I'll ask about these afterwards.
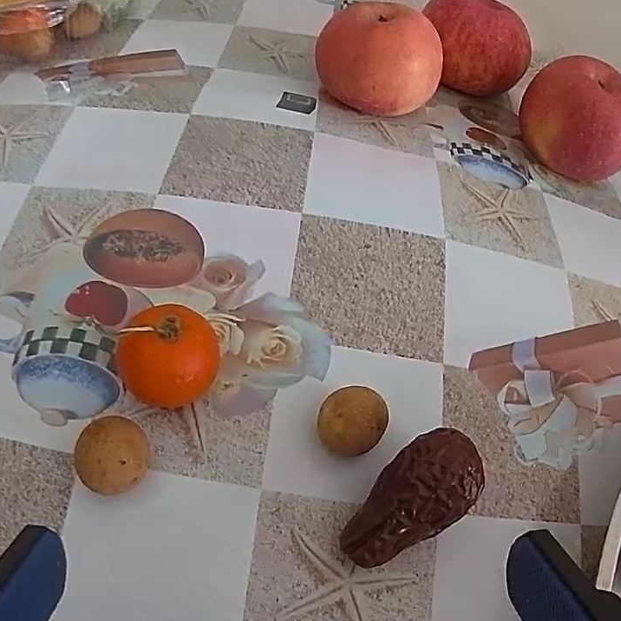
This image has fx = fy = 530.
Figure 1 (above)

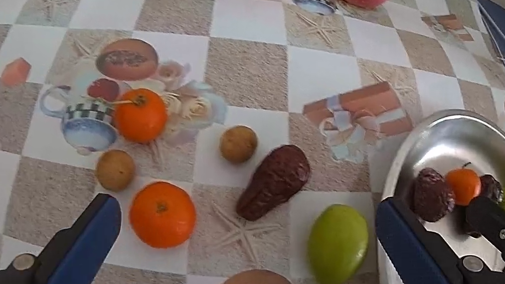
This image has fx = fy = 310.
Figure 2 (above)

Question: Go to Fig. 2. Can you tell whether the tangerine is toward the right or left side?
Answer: left

